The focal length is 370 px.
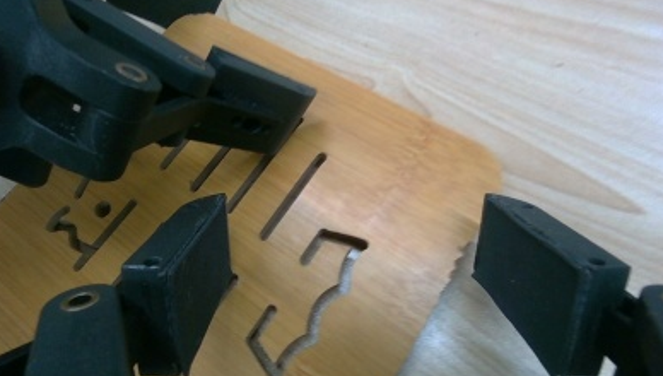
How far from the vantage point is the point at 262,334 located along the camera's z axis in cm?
8.8

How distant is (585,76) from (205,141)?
0.455 feet

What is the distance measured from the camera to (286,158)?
0.12 metres

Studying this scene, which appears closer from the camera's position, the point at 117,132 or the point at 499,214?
the point at 117,132

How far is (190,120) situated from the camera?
8.2 centimetres

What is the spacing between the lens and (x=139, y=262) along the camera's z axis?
62 millimetres

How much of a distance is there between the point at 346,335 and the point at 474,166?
0.06 meters

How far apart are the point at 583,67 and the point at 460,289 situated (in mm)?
101

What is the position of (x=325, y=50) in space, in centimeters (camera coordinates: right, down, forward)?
(-0.3, -5.7, 15.5)

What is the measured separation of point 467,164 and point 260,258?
61mm

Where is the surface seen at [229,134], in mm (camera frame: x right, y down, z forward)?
(-27, -14, 99)

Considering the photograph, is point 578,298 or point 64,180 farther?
point 64,180

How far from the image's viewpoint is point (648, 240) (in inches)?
4.48

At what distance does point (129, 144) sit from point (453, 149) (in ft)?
0.27

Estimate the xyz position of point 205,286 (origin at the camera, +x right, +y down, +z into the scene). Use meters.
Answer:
(-0.025, 0.020, 0.074)

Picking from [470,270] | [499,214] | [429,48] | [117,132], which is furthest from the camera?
[429,48]

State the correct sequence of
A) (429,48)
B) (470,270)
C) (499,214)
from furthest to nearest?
(429,48) > (470,270) > (499,214)

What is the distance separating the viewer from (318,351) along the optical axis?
0.09m

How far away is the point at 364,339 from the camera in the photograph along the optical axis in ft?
0.33

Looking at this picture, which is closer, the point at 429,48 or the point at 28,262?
the point at 28,262

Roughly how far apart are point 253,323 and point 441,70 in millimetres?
116

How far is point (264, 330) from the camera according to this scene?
0.09 metres

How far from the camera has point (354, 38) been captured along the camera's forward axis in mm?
157
